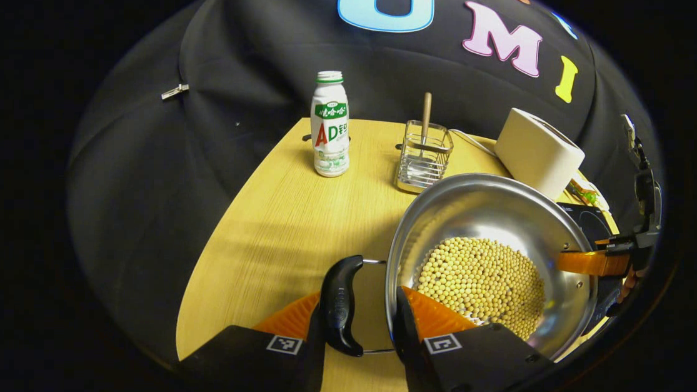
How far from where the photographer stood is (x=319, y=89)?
0.245 m

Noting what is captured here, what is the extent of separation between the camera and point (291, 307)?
10.4 cm

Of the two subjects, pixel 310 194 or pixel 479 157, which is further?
pixel 479 157

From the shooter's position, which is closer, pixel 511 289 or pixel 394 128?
pixel 511 289

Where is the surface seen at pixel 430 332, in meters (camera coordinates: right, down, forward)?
(0.037, 0.075, 0.070)

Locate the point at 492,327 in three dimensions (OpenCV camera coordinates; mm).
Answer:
(64, 70, 55)

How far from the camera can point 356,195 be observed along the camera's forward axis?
322 mm

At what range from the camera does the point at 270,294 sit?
188mm

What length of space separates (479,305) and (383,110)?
0.652 m

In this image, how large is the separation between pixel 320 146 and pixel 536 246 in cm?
36.7

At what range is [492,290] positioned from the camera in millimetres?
156

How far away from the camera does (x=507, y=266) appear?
0.579ft

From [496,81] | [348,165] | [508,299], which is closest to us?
[508,299]

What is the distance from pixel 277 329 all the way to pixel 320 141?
0.277 m

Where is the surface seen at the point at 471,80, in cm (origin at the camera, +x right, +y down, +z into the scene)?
(40.1, -45.1, 47.8)

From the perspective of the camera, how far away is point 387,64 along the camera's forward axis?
484 millimetres

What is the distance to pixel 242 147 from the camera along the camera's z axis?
62.8 centimetres

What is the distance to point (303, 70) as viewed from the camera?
1.582 ft

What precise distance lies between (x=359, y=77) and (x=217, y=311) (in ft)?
2.272

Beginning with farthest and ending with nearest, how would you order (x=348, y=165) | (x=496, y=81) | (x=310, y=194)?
(x=496, y=81)
(x=348, y=165)
(x=310, y=194)

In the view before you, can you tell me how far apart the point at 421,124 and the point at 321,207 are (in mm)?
242

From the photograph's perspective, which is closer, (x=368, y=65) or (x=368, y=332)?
(x=368, y=332)

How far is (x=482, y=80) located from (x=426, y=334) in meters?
0.782
